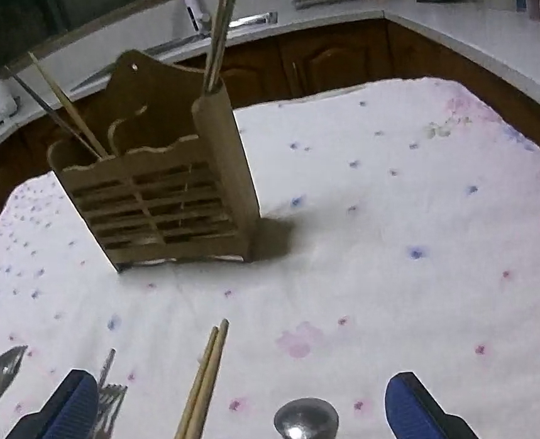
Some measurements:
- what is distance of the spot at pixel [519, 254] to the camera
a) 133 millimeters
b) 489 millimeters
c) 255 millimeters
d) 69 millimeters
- c)
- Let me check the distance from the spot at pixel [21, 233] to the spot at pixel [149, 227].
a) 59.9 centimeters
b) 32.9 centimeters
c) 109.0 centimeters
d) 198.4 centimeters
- b)
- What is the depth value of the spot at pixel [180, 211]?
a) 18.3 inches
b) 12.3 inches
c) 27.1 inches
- b)
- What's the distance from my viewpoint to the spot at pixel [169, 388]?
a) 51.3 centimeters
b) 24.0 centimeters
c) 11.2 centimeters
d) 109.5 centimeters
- b)
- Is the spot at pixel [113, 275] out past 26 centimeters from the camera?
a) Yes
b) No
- a)
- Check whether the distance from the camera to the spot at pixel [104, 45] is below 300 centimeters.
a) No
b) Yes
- b)
